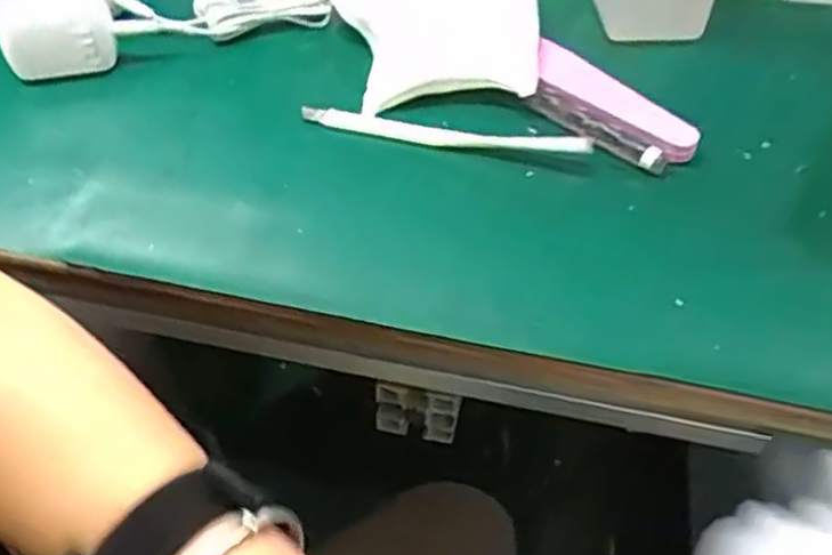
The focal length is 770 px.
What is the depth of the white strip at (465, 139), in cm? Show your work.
Edge pixels: (301, 118), (592, 150)
Actual size ≈ 14.8 cm
Apparent size = √((592 − 301)² + (150 − 118)²) = 293 px
Distance = focal length × actual size / apparent size = 770 × 14.8 / 293 = 38.9 cm
